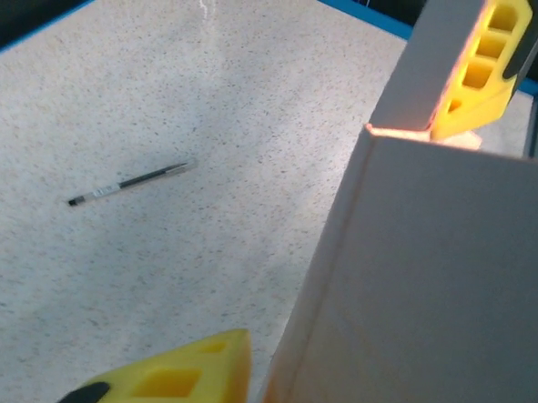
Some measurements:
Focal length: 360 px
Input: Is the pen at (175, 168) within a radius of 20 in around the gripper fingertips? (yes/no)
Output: Yes.
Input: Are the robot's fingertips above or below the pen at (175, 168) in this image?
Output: Below.
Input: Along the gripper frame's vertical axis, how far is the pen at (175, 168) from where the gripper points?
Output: Down 2.6 in.
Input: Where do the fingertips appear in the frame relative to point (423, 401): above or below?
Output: Above.
